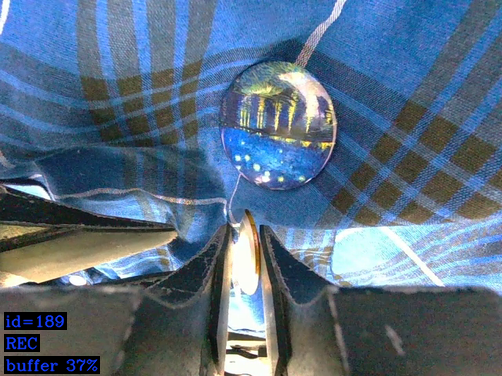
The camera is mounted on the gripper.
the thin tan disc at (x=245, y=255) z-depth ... 14.0 centimetres
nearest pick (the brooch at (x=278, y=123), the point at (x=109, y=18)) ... The point at (x=109, y=18)
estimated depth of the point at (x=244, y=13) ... 7.3 centimetres
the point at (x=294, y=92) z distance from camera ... 9.6 centimetres
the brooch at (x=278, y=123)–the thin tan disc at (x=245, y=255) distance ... 6.6 centimetres
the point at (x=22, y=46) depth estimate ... 8.1 centimetres
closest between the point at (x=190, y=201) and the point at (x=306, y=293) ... The point at (x=306, y=293)
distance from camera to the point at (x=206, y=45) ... 8.0 centimetres
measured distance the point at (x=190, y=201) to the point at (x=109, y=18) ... 8.5 centimetres
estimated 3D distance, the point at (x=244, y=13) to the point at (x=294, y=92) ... 3.0 centimetres
